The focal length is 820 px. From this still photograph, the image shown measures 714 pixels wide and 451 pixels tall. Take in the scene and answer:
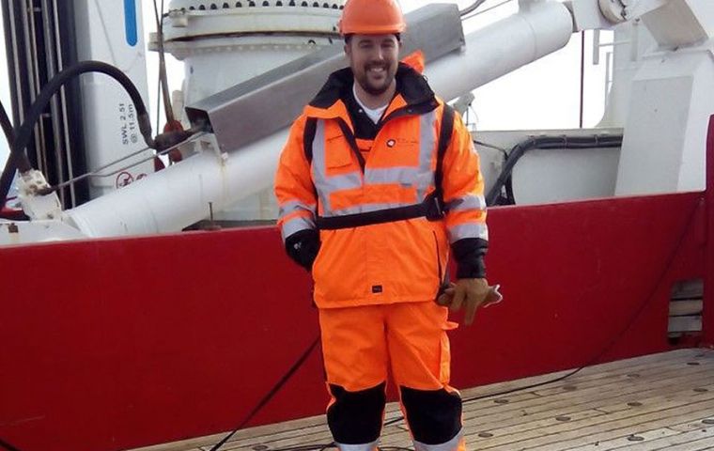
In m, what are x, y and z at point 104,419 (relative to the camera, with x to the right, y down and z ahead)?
(-1.04, 0.80, 3.37)

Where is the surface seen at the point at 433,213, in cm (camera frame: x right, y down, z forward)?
(24, -4, 257)

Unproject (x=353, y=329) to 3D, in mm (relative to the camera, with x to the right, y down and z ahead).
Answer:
(-10, 323, 2547)

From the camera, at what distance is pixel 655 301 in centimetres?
470

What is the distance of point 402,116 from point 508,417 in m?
1.84

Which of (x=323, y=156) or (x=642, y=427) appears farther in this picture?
(x=642, y=427)

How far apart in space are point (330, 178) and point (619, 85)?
6.77 meters

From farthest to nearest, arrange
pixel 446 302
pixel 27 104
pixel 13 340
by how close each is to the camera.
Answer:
pixel 27 104
pixel 13 340
pixel 446 302

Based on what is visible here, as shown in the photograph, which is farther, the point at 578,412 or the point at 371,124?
the point at 578,412

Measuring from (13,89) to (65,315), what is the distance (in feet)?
5.75

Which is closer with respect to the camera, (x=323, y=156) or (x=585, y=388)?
(x=323, y=156)

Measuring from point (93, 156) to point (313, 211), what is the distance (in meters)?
2.40

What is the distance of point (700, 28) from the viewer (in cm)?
588

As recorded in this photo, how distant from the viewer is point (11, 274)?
10.3ft

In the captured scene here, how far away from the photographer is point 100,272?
3.31 metres

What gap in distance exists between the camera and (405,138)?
8.25 ft

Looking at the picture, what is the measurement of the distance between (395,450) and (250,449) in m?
0.62

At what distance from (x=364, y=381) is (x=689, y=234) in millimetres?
2941

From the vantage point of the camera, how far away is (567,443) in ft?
11.3

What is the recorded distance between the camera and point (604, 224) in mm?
4453

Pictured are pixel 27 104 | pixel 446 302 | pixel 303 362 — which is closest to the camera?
pixel 446 302

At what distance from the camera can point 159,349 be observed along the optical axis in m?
3.46

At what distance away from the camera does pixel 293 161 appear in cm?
263
